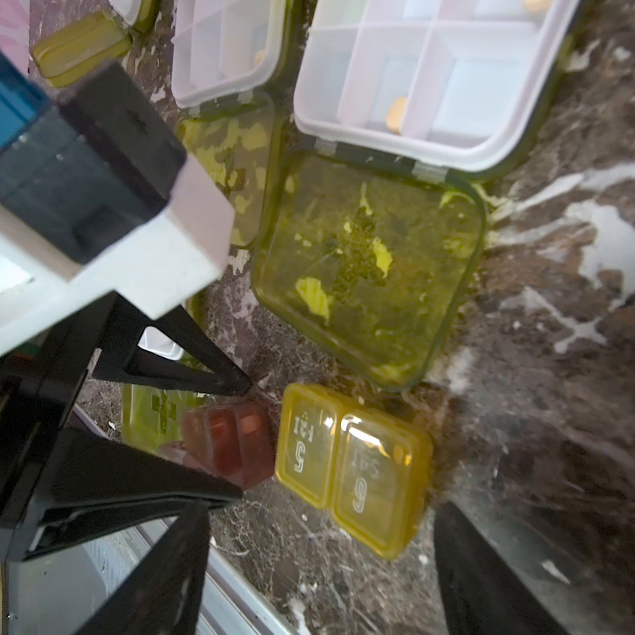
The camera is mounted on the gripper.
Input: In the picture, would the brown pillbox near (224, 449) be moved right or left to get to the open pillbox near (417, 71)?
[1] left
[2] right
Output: [2] right
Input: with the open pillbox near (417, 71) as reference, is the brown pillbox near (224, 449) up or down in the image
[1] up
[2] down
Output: [2] down
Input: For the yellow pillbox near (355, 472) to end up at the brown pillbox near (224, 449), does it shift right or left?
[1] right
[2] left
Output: [2] left
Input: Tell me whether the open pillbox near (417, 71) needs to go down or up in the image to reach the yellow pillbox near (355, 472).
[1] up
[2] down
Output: [2] down
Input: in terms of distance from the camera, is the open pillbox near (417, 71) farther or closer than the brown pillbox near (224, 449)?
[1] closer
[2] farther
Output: [1] closer
